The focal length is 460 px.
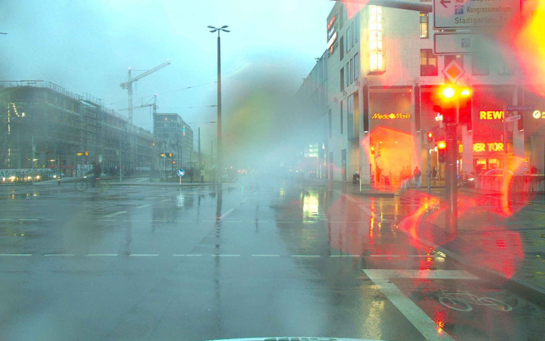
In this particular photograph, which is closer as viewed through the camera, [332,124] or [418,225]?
[418,225]

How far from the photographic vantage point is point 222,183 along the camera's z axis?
4540 centimetres

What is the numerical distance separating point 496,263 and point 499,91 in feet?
154

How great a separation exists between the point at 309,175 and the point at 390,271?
5012 cm

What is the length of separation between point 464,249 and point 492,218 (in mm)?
4925

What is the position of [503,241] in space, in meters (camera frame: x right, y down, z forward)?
(4.59, 1.42, 9.30)

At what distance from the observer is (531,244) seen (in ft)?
28.9

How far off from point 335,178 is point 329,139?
24.5 feet

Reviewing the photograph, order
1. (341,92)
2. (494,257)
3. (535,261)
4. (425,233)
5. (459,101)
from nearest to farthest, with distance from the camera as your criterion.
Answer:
(535,261), (494,257), (425,233), (459,101), (341,92)

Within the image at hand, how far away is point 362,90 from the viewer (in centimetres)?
4532

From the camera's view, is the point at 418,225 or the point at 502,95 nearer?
the point at 418,225

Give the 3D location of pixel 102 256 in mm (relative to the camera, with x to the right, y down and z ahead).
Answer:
(-2937, 1420, 7735)

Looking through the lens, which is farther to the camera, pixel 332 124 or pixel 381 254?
pixel 332 124

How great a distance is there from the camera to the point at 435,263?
750cm

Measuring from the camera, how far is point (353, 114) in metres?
48.7

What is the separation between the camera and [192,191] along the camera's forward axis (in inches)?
1542

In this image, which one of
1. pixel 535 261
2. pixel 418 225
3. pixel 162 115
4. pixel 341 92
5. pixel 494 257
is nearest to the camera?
pixel 535 261

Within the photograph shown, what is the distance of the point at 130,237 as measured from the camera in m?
9.67

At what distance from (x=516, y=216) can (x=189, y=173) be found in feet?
97.8

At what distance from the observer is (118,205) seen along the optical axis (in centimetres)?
2801

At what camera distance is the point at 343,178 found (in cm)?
5441

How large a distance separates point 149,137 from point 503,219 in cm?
3131

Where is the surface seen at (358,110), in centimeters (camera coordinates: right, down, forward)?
(818, -549, 4590)
